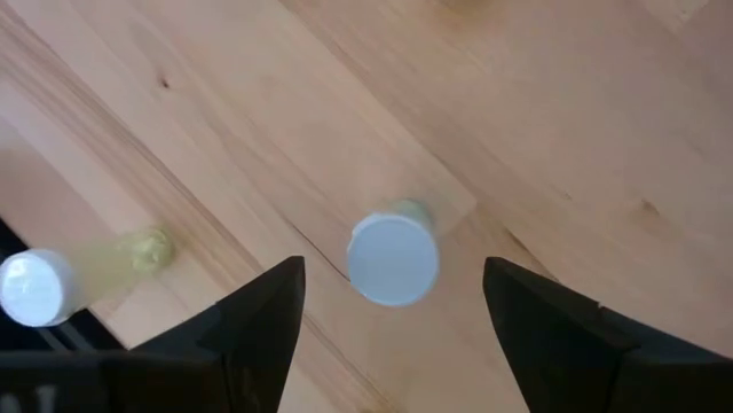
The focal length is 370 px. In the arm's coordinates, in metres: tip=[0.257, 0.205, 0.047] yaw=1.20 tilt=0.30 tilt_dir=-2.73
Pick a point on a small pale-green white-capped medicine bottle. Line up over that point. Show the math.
Small pale-green white-capped medicine bottle: pixel (393, 257)
Going straight down, the gripper lands at: (400, 270)
Offset right in the image: about -0.002 m
Offset up in the image: about 0.005 m
Image right, in the arm's axes = (cos(yaw), sin(yaw)) = (cos(1.20), sin(1.20)) = (0.362, 0.932)
Image up, in the arm's axes = (-sin(yaw), cos(yaw)) = (-0.932, 0.362)
Move = offset right * image right + offset up * image up = -0.002 * (0.362, 0.932) + 0.005 * (-0.932, 0.362) = (-0.005, 0.000) m
New position = tip + move = (0.257, 0.205) + (-0.005, 0.000) = (0.252, 0.205) m
Distance to move = sqrt((-0.005)^2 + 0.000^2) = 0.005 m
Lined up to begin with (within 0.02 m)? 0.005 < 0.02, so yes
